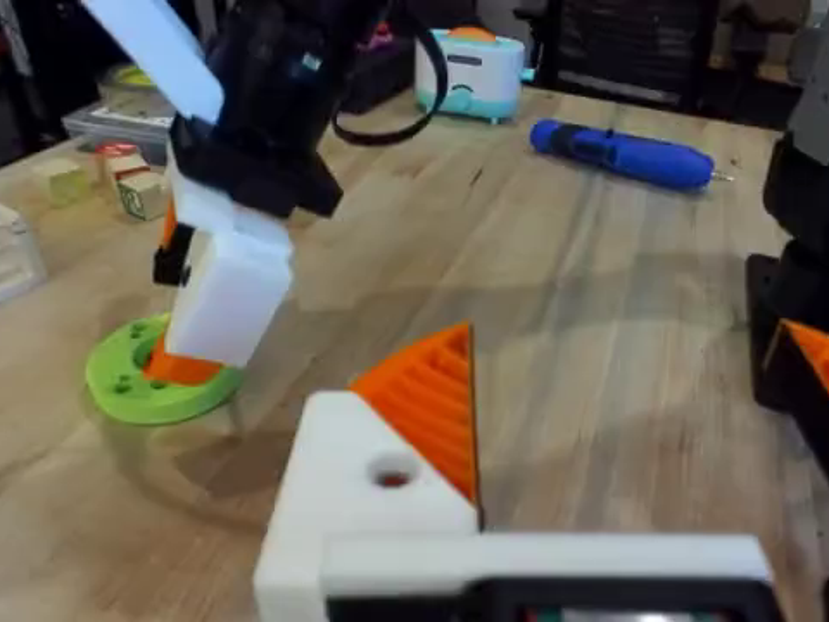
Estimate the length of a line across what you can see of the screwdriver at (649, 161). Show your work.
Actual size ≈ 23.6 cm
Endpoints: (531, 137), (731, 178)
Size in pixels = √((731 - 531)² + (178 - 137)²) = 204 px
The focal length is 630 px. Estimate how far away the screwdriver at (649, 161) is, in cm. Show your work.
Distance = focal length × actual size / size in pixels = 630 × 23.6 / 204 = 72.9 cm
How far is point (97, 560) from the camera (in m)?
0.30
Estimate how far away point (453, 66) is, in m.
0.76
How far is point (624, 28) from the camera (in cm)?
160.3
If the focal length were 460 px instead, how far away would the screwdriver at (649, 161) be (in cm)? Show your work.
Distance = focal length × actual size / size in pixels = 460 × 23.6 / 204 = 53.2 cm
